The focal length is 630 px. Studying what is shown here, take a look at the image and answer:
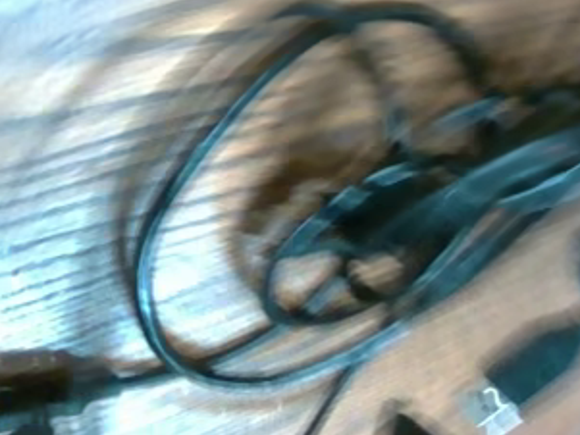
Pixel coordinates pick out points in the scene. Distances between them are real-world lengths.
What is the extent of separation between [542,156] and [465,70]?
0.035 m

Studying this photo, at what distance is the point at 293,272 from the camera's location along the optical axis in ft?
0.644

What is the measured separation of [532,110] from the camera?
211 mm

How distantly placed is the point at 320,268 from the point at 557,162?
0.076 metres

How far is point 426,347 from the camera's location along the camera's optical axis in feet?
0.819

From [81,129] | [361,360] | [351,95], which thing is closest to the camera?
[81,129]

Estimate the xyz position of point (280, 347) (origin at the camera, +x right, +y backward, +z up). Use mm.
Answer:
(-4, -208, -43)

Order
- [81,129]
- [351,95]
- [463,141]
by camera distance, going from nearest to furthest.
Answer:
[81,129]
[351,95]
[463,141]

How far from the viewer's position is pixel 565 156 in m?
0.190

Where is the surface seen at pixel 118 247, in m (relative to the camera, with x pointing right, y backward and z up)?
(-0.045, -0.161, -0.008)

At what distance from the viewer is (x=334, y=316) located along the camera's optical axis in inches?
8.45

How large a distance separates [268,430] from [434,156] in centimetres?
11.0

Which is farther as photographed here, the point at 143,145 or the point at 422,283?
the point at 422,283

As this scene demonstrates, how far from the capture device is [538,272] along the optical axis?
0.266 metres

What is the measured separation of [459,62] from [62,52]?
0.119 metres

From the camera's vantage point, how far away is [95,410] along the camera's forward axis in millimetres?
179

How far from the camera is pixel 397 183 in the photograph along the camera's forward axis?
0.644 feet

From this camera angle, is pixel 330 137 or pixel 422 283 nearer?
pixel 330 137

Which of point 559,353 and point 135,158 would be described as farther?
point 559,353

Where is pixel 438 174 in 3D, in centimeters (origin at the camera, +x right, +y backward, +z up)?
(4.5, -19.7, 1.3)

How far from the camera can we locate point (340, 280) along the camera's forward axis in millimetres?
208

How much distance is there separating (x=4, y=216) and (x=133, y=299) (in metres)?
0.043

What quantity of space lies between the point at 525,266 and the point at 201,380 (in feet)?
0.463
